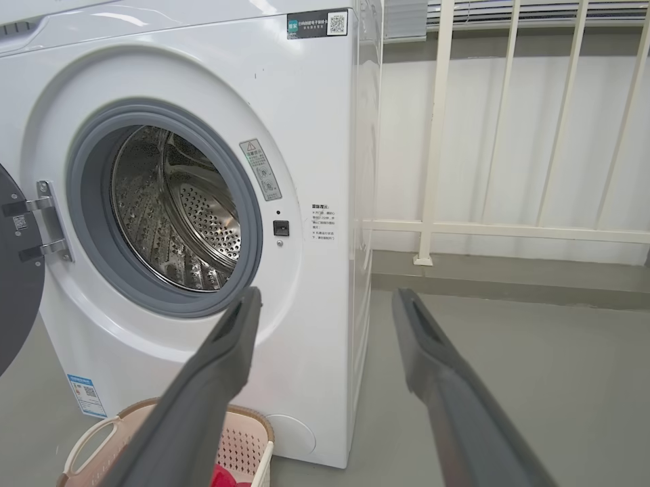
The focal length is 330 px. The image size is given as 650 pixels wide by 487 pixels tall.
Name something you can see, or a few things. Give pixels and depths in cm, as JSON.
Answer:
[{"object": "basket", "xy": [237, 442], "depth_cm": 55.0}, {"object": "white railing", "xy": [559, 230], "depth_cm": 111.1}]

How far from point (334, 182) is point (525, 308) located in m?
0.94

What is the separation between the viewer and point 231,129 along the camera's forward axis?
41.1cm

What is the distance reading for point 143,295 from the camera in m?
0.55

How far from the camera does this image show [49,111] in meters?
0.45

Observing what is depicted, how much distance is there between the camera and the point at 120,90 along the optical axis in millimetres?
418

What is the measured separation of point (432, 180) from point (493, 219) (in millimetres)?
310

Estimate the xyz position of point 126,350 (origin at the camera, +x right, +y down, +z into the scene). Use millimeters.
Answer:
(-348, 189, 567)

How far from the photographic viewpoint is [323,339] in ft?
1.53

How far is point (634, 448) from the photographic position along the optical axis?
1.926 feet

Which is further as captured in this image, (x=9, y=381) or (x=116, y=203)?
(x=9, y=381)

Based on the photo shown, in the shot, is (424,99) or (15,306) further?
(424,99)

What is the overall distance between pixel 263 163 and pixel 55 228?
0.38m

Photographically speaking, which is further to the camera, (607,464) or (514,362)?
(514,362)

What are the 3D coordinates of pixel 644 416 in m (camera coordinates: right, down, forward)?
(0.639, 0.347, 0.651)

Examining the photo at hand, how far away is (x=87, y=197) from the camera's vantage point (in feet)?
1.66

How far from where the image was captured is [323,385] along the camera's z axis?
495mm

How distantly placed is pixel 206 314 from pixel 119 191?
285 mm
